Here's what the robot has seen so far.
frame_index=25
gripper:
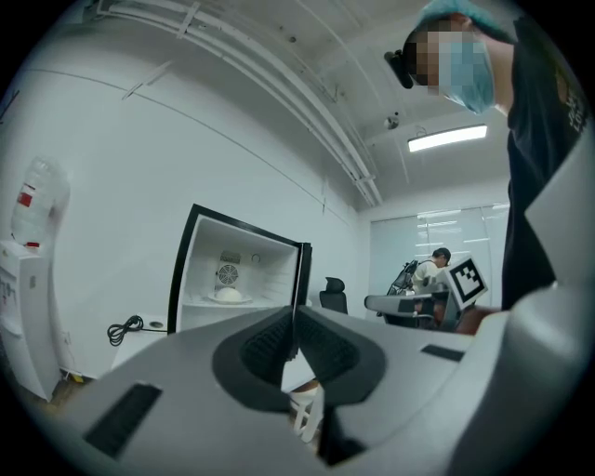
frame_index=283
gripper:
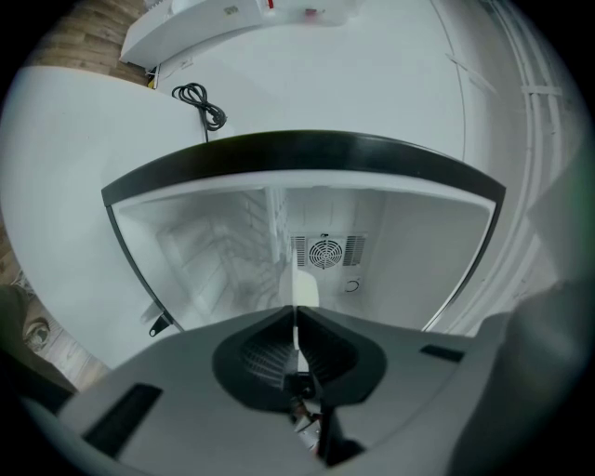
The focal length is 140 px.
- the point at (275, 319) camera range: 0.085 metres
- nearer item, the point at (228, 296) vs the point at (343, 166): the point at (343, 166)
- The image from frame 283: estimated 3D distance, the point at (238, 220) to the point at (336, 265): 0.266 metres
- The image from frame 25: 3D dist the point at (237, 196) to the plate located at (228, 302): 0.908 metres
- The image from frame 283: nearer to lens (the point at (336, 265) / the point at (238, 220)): the point at (238, 220)
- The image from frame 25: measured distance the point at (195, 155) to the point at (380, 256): 3.005 metres
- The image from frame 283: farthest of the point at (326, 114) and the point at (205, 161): the point at (326, 114)
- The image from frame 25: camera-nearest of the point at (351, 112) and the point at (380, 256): the point at (351, 112)
